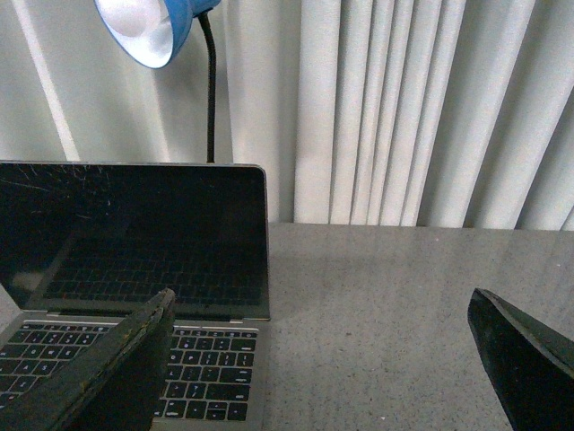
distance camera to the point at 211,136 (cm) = 48.4
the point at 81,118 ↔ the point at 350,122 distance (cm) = 41.2
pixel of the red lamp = Red lamp not visible
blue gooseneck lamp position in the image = 147,31
